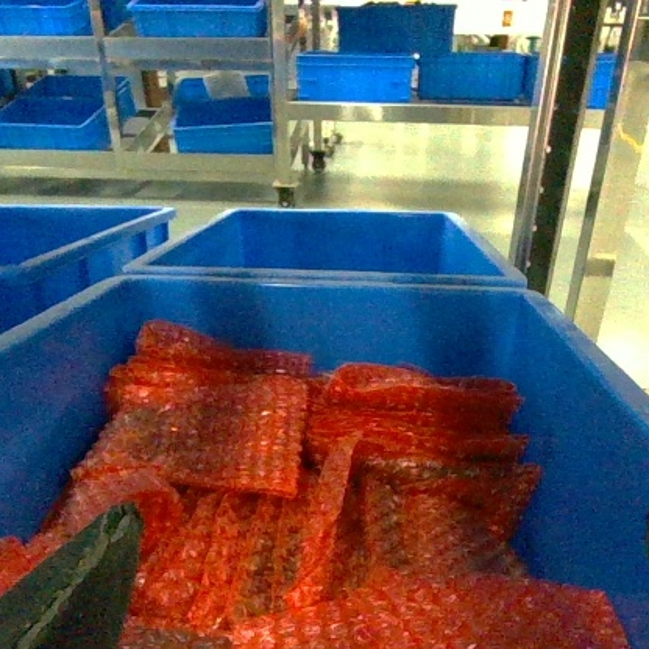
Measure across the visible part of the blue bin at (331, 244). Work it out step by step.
Actual size ≈ 34.5 cm
Endpoints: (176, 240), (496, 250)
Apparent size = sqrt((496 - 176)^2 + (250 - 240)^2) = 320 px
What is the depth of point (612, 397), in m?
0.30
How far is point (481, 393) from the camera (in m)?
0.43
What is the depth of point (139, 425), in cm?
41.5
